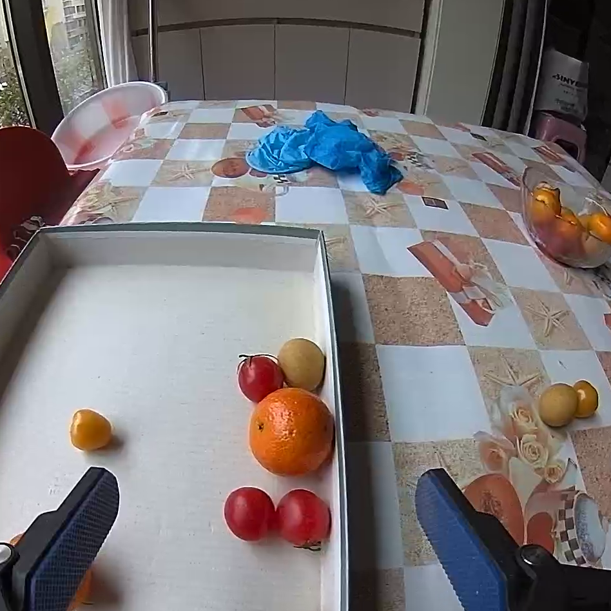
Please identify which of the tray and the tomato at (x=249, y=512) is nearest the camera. the tomato
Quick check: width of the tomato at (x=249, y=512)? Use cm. 2.1 cm
